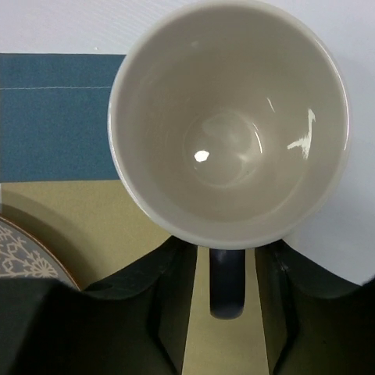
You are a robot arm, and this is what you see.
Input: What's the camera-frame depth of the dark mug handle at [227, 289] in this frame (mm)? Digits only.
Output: 119
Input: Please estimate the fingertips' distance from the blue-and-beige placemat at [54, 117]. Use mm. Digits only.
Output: 132
